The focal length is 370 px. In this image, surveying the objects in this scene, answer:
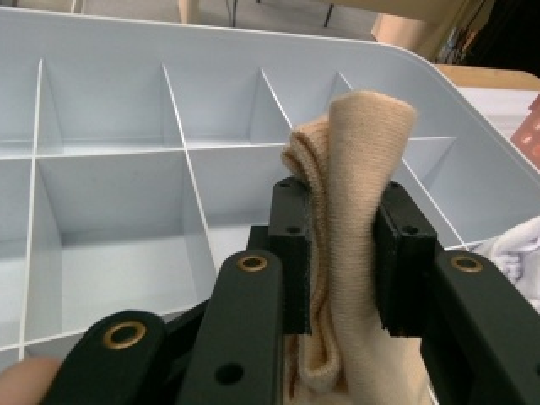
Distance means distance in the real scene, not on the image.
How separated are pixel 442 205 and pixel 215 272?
0.193 m

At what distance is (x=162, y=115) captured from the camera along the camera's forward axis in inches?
9.58

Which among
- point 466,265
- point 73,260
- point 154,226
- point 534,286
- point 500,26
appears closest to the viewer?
point 466,265

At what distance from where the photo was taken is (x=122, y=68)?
218mm

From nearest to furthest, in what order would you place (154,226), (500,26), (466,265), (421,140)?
(466,265)
(154,226)
(421,140)
(500,26)

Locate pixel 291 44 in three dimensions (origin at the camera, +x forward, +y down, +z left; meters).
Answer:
(0.240, -0.104, -0.014)

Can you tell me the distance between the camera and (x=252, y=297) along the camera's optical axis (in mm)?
62

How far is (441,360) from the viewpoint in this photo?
2.67 inches

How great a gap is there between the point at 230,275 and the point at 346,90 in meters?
0.222

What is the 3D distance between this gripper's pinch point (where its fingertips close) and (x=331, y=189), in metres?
0.024

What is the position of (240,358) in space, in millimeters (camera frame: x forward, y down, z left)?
(50, 21, 4)

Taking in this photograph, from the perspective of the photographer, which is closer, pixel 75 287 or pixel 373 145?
pixel 373 145

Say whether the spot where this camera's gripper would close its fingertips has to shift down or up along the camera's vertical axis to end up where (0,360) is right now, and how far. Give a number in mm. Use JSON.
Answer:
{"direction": "down", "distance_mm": 39}

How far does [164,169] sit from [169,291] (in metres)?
0.061

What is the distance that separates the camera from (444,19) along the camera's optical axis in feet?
5.452

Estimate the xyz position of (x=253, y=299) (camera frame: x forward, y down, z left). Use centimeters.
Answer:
(6.1, 1.6, 0.3)

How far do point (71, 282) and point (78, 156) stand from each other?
0.205ft

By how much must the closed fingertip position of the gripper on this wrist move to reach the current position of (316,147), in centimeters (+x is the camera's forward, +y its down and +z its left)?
(-1.8, -2.2, 0.6)

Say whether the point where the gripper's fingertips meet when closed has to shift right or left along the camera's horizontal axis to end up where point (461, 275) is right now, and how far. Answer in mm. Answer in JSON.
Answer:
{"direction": "right", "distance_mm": 17}

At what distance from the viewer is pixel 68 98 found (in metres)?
0.220

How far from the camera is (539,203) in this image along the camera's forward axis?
19.6cm

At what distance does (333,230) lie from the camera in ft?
0.297

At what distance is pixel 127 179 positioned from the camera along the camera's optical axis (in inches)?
7.17

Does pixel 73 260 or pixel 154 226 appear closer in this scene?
pixel 73 260

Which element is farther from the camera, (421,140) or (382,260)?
(421,140)

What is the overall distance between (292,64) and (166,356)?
0.741 feet

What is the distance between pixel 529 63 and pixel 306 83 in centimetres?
142.0
